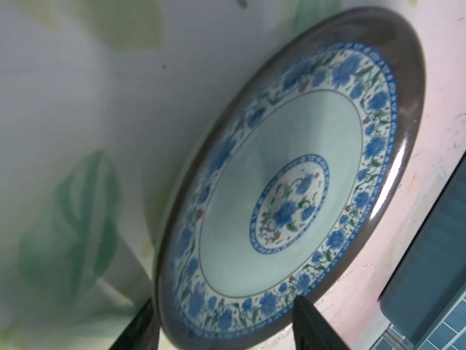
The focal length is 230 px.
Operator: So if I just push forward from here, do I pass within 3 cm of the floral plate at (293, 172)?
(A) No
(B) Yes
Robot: A
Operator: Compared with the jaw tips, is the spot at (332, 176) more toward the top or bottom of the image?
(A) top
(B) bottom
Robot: A
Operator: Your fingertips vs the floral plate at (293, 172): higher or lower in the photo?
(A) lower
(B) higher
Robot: A
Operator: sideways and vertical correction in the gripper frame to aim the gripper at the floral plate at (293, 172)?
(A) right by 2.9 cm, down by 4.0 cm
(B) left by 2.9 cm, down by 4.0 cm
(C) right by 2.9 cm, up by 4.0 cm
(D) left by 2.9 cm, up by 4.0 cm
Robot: C
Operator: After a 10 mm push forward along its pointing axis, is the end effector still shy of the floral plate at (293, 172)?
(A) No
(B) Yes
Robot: B
